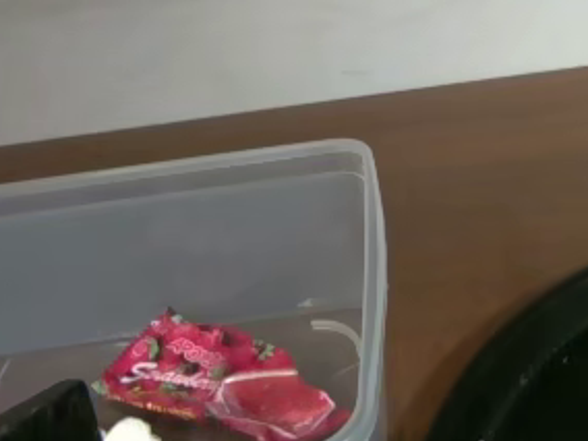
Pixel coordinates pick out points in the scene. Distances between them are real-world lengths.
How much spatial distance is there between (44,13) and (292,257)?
37.9 centimetres

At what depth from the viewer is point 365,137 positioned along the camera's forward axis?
54.6 cm

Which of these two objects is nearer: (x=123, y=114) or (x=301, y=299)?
(x=301, y=299)

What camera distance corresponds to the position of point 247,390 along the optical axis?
0.326 metres

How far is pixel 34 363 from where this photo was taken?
1.318 feet

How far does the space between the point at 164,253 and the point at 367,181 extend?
12.7 centimetres

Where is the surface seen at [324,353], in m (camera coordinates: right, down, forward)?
(0.017, 0.067, 0.353)

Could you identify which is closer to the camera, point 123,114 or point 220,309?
point 220,309

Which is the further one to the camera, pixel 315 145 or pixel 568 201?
pixel 568 201

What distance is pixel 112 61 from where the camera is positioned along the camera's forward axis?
627 mm

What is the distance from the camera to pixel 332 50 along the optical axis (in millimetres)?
596

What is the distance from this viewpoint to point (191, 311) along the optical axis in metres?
0.388

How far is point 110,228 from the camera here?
14.39 inches

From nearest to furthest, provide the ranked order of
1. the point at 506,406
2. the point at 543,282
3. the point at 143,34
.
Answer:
the point at 506,406 < the point at 543,282 < the point at 143,34

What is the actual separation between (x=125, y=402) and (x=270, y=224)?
109 mm

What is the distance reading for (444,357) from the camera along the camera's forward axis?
329 millimetres

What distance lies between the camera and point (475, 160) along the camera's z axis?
0.480 m

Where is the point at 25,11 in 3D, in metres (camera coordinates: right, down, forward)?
(-0.222, -0.178, 0.612)

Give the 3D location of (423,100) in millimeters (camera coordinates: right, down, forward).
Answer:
(115, -107, 585)

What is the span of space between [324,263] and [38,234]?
144mm

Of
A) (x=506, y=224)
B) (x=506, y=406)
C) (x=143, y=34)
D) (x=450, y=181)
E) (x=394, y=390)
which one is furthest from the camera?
(x=143, y=34)

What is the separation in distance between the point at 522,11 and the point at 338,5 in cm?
16.1

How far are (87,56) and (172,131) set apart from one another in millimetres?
96
